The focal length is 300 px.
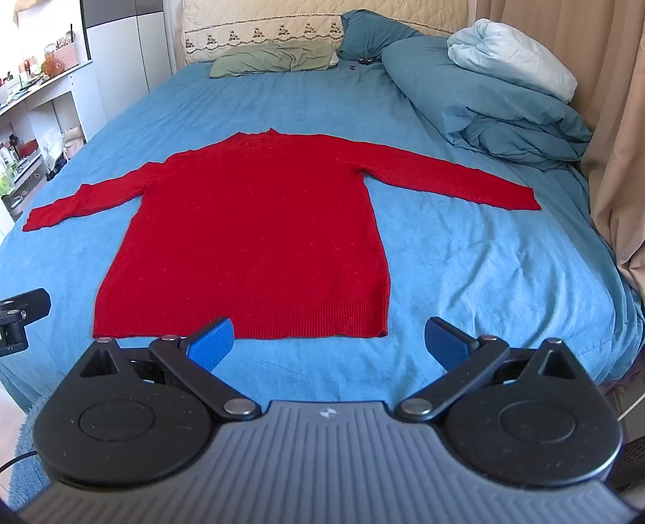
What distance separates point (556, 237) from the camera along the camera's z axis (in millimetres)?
496

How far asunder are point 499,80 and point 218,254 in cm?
84.5

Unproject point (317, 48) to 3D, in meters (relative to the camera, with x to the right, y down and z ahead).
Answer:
(-0.057, -1.081, 1.297)

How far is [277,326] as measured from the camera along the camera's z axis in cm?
36.1

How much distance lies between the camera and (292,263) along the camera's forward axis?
435 mm

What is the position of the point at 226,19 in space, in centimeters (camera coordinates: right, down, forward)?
(-61.2, -142.7, 131.8)

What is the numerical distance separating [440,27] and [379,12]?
1.252 feet

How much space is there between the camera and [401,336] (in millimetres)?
357

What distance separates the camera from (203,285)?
40.0 cm

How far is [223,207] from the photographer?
0.530 meters

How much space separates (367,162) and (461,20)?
5.180ft

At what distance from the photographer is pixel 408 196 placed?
567 mm

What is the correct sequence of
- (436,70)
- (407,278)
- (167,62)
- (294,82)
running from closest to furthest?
(407,278), (436,70), (294,82), (167,62)

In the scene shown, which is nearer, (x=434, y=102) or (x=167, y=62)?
(x=434, y=102)

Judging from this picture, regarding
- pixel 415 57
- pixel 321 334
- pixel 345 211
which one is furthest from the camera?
pixel 415 57

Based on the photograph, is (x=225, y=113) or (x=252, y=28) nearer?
(x=225, y=113)

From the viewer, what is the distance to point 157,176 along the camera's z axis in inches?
24.08

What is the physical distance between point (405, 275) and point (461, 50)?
32.76 inches

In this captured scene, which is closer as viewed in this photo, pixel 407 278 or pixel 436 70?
pixel 407 278

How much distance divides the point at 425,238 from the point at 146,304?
0.448 m

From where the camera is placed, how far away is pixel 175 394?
6.0 cm

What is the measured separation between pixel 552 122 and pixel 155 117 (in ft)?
4.453

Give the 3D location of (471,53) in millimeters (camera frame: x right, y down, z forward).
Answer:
(454, -639, 708)
